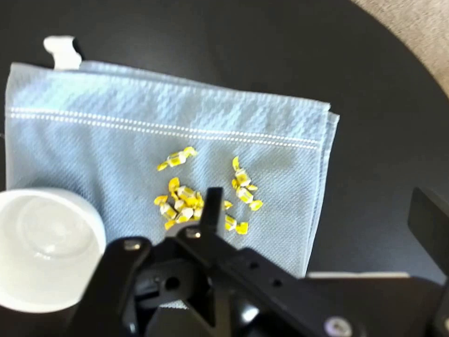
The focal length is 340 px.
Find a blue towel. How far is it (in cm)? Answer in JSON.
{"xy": [100, 118], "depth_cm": 43.6}
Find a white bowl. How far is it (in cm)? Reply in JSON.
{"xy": [32, 237], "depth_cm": 46.0}
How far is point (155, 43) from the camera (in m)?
0.423
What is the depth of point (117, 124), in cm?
44.0
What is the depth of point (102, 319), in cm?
8.0
